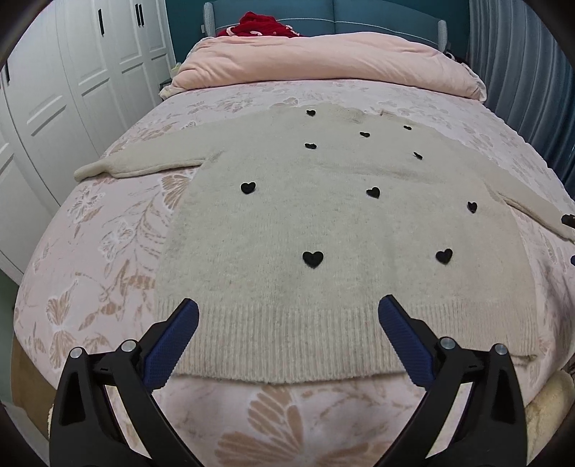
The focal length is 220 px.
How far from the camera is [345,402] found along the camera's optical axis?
13.0 cm

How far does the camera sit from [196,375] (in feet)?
0.470

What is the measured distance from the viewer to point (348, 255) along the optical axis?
20.8 centimetres

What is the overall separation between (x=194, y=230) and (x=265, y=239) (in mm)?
83

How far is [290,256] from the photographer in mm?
210

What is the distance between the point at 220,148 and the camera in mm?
349

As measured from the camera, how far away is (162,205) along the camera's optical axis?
281 millimetres

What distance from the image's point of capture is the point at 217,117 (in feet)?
1.573

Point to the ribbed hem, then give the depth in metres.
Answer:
(288,345), 0.156 metres

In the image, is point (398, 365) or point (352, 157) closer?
point (398, 365)

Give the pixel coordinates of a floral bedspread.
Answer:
[93, 258]

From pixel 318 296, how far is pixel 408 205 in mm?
165

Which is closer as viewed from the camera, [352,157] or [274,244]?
[274,244]

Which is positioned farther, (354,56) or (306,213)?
(354,56)

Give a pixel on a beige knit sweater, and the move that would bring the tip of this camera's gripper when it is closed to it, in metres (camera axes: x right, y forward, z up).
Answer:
(323, 230), offset (0.038, 0.099, 0.039)

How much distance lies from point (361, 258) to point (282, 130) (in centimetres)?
28.2

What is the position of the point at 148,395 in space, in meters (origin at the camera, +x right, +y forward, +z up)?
(-0.040, 0.041, -0.047)

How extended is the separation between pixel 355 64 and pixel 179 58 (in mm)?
1664

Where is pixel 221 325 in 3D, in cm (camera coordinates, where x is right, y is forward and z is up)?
(-5.4, 16.7, -7.5)

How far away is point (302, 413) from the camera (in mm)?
127
